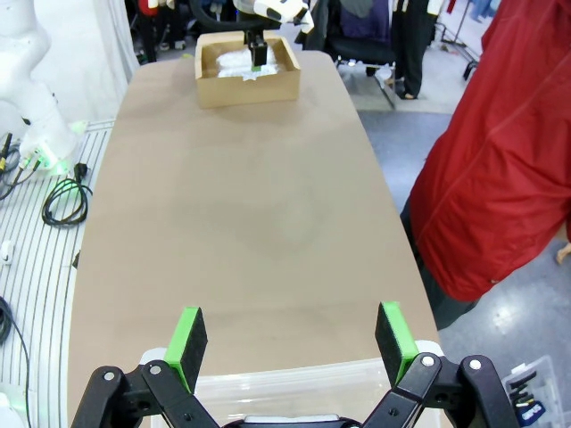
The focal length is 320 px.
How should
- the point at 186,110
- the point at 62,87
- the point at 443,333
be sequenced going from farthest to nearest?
the point at 62,87 > the point at 443,333 > the point at 186,110

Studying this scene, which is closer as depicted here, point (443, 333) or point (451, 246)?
point (451, 246)

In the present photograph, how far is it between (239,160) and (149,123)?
0.263 m

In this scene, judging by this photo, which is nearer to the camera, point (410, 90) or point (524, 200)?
point (524, 200)

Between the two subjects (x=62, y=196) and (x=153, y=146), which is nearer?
(x=153, y=146)

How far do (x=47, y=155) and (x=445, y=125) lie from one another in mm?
2465

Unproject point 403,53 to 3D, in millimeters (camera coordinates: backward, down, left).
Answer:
(-2130, -1275, -891)

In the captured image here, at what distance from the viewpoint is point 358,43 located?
1963 mm

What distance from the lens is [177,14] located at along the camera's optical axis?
2.335 metres

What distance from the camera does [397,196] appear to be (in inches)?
71.10

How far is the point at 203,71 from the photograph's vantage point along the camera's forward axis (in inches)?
31.41

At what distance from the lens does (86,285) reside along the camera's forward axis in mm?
478

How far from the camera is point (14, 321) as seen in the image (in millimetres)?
540

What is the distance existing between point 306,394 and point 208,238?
29.8 cm

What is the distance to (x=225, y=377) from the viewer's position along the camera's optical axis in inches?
16.12

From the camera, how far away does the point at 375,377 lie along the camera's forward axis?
424 millimetres

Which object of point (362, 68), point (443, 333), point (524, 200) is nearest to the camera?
point (524, 200)

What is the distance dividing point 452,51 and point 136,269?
3.951 m

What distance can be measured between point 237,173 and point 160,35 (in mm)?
2575

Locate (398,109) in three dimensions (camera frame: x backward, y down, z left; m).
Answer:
(-2.254, -0.842, -0.844)

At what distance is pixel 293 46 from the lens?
2440mm

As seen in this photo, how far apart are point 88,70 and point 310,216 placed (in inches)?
69.47

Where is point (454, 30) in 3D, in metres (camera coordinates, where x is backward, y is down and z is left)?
(-3.284, -2.454, -2.169)
